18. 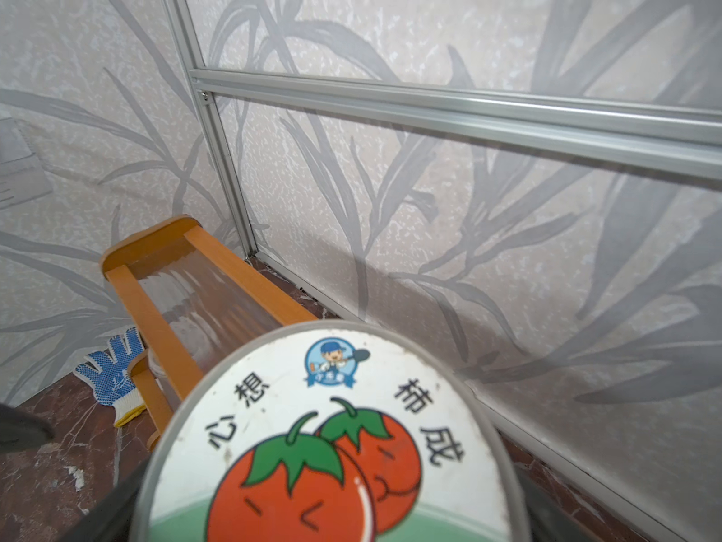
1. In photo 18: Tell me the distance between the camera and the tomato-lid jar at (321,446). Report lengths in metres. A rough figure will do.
0.07
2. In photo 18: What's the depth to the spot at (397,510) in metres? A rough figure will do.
0.06
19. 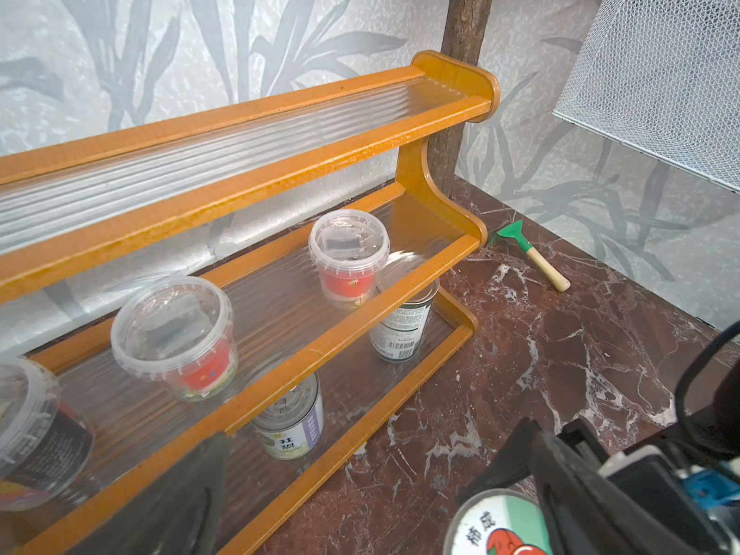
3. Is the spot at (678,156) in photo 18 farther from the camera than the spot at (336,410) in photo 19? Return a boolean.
false
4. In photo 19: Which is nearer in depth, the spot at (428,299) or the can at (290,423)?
can at (290,423)
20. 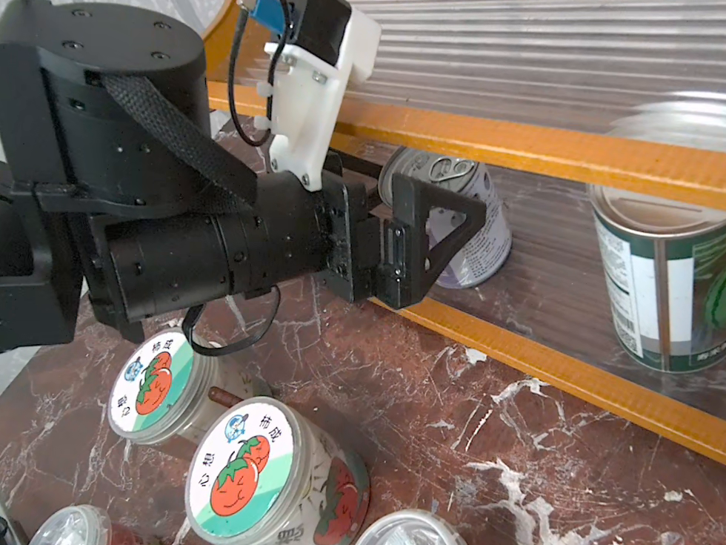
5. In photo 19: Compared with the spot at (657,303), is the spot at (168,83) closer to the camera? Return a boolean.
true
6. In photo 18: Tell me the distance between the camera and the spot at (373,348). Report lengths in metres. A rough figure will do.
0.09
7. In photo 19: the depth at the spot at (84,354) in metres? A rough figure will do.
0.25
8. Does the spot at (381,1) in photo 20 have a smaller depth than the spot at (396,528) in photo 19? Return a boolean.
false
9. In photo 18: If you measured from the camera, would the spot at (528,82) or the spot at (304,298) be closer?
spot at (528,82)
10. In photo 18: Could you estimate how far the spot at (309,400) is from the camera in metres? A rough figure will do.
0.08
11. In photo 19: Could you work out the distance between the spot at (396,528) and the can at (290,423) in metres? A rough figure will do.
0.16
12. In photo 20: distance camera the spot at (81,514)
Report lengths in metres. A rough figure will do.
0.38
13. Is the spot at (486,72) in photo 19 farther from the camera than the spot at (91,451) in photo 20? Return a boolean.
false
